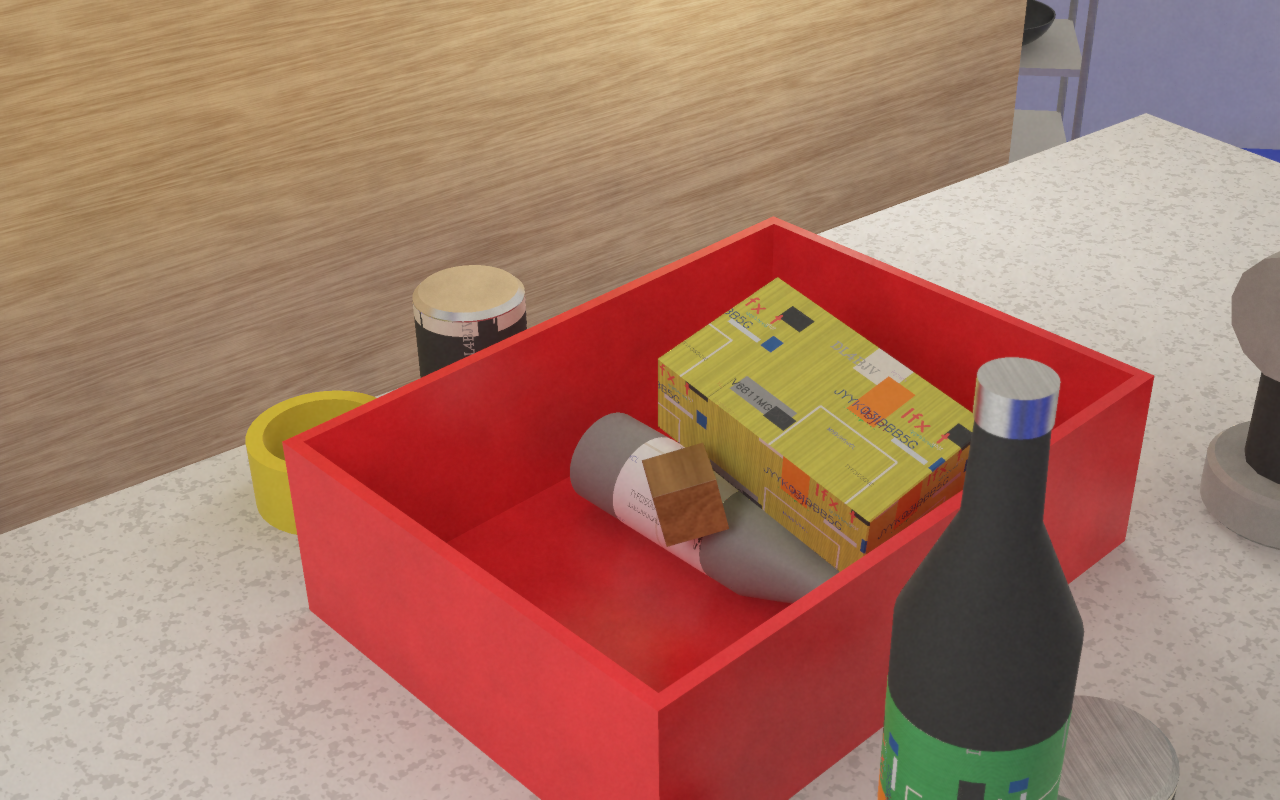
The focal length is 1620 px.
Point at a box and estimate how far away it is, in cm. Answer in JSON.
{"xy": [814, 423], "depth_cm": 89.8}
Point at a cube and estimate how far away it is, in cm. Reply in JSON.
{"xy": [685, 494], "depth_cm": 90.0}
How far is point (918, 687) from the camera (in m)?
0.646
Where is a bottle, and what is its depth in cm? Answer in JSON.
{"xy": [987, 620], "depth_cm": 62.2}
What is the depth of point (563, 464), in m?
1.059
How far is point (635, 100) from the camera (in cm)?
141.5
